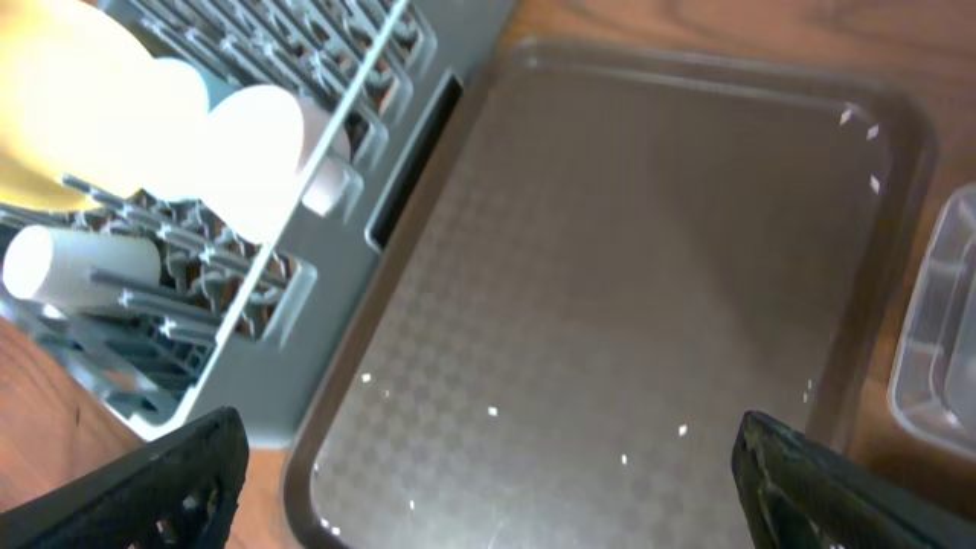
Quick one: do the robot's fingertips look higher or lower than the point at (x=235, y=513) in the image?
Higher

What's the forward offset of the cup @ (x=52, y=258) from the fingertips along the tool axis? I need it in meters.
~0.268 meters

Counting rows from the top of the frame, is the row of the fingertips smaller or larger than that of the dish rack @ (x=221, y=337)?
Larger

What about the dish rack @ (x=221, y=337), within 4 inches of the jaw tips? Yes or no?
No

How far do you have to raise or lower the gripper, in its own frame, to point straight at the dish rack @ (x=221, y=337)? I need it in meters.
Down 0.085 meters

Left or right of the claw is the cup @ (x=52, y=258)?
Left

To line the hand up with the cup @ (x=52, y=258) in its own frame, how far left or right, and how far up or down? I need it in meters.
Left 0.329 meters, down 0.074 meters

